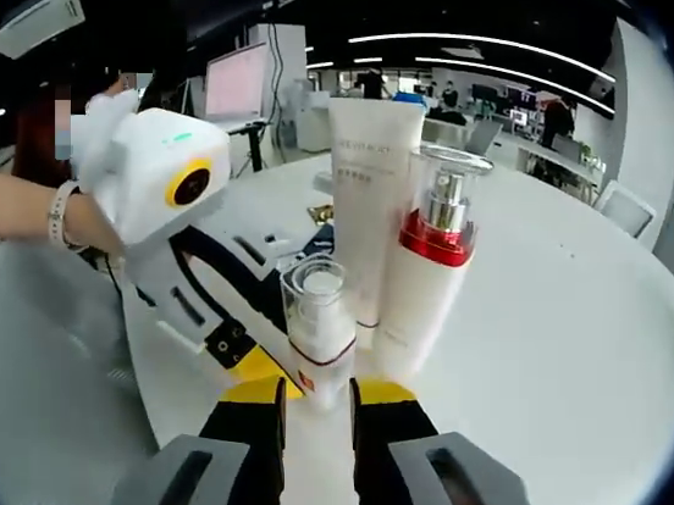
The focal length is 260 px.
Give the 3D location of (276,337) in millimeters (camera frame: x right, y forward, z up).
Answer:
(-54, 220, -76)

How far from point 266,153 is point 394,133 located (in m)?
2.203

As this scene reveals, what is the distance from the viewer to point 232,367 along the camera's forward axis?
0.410 ft

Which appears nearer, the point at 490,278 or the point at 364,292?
the point at 364,292

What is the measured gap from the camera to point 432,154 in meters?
0.112

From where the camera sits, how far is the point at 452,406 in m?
0.160

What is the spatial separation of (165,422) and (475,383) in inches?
10.09

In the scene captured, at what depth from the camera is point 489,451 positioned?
123 mm

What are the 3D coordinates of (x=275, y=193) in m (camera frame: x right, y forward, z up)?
(-0.123, 0.505, 0.121)

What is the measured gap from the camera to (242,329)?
0.136 meters

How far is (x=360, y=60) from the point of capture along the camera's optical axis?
4067 millimetres

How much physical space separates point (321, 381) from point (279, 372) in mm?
26

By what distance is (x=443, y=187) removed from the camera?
108 millimetres

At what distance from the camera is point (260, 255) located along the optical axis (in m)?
0.166

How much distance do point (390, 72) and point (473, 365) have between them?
17.989 feet

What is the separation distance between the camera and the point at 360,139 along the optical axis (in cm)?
13.2

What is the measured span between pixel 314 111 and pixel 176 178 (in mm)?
3780

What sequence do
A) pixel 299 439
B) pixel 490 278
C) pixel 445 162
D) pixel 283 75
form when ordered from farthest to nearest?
pixel 283 75 → pixel 490 278 → pixel 299 439 → pixel 445 162

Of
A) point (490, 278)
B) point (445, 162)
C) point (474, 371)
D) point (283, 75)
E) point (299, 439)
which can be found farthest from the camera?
point (283, 75)

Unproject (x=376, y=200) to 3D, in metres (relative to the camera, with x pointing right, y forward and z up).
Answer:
(0.022, 0.140, 0.029)

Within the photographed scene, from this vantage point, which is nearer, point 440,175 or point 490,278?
point 440,175

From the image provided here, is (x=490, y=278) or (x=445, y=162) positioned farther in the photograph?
(x=490, y=278)

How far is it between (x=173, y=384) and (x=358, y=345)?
16.6 centimetres
